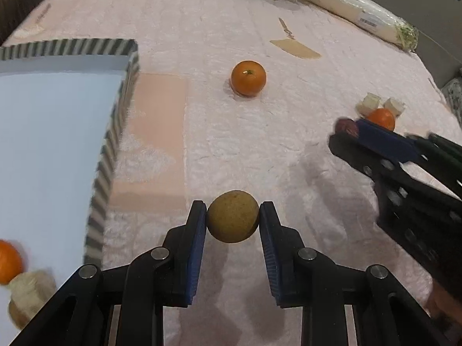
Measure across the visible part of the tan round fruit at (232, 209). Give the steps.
Real size ≈ 2.6 cm
Opposite edges: (232, 190), (232, 242)
Size in the image = 242 − 190 = 52 px
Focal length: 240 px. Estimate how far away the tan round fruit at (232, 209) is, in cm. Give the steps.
Distance from the camera = focal length × real size / size in the image = 240 × 2.6 / 52 = 12.0 cm
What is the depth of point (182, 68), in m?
0.23
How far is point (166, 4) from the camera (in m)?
0.29
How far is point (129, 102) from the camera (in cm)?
18.8
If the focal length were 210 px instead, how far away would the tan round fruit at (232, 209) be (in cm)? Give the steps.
Distance from the camera = focal length × real size / size in the image = 210 × 2.6 / 52 = 10.5 cm
